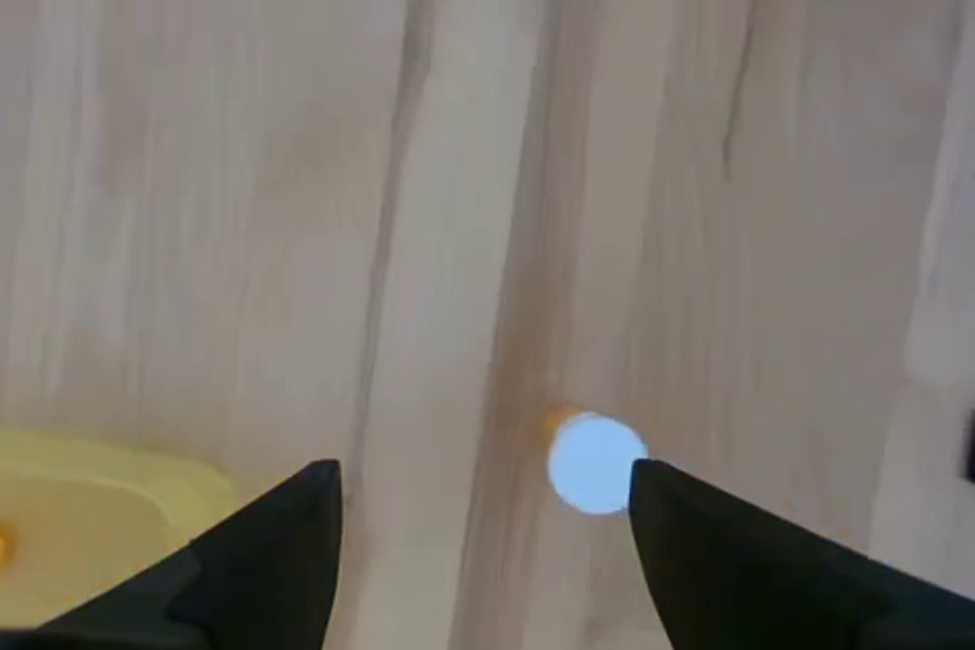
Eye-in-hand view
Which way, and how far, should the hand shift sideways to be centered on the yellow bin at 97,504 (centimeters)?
left: 13.9
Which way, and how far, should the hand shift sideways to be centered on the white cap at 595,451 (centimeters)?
right: 3.4
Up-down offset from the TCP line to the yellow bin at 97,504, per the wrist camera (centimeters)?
down: 7.9
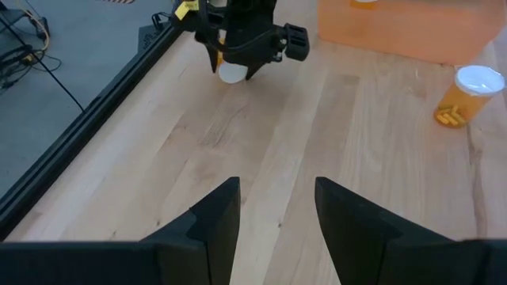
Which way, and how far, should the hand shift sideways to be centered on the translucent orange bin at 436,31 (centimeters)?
right: 24.1
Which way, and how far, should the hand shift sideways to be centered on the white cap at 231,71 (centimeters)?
left: 4.8
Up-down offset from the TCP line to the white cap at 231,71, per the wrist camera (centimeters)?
up: 2.7
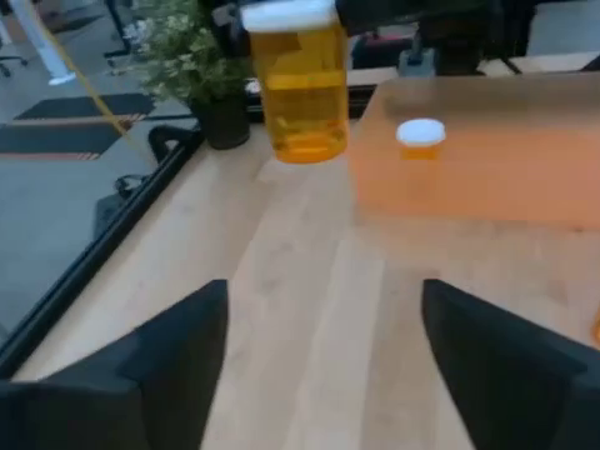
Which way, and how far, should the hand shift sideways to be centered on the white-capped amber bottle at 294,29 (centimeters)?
left: 0.9
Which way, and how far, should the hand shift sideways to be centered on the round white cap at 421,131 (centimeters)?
right: 11.7
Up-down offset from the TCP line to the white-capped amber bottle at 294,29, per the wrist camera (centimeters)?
up: 7.5
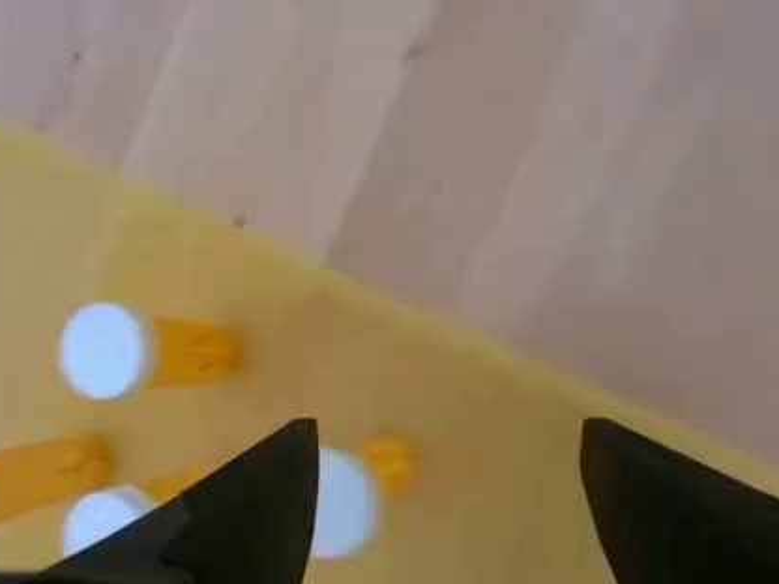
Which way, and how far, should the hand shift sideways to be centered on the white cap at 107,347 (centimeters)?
left: 8.8
